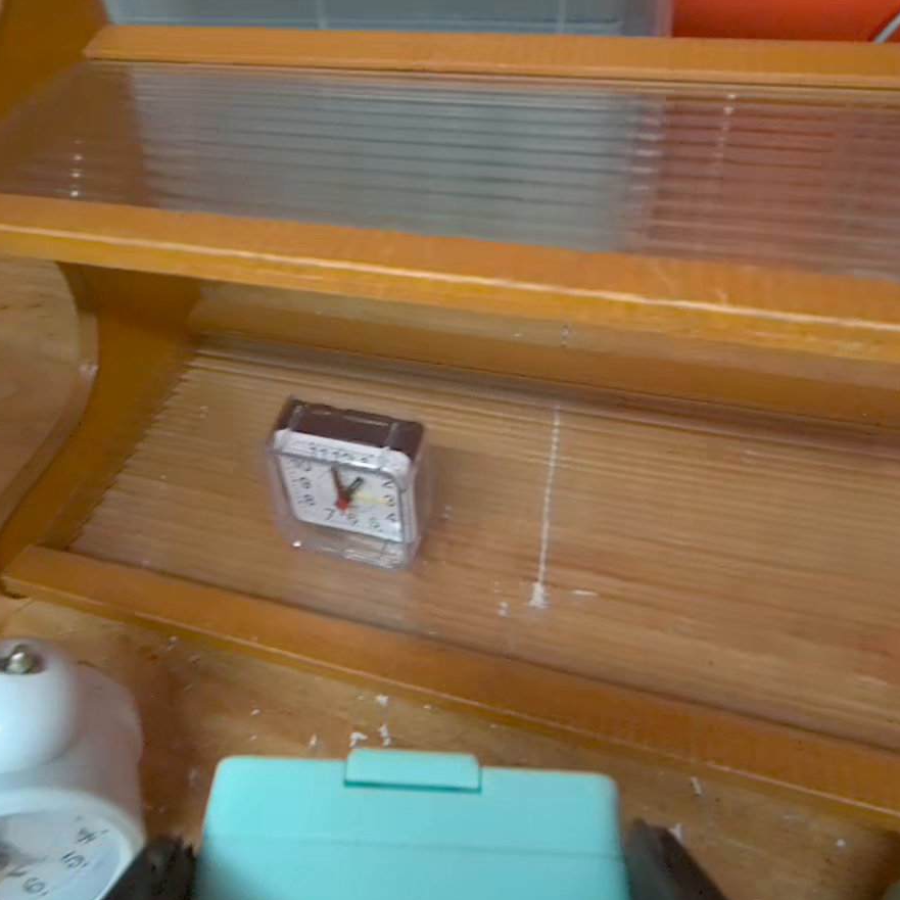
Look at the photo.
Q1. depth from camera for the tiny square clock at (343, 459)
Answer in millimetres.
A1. 260 millimetres

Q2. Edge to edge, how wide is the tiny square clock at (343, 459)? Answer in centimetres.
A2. 6.2 centimetres

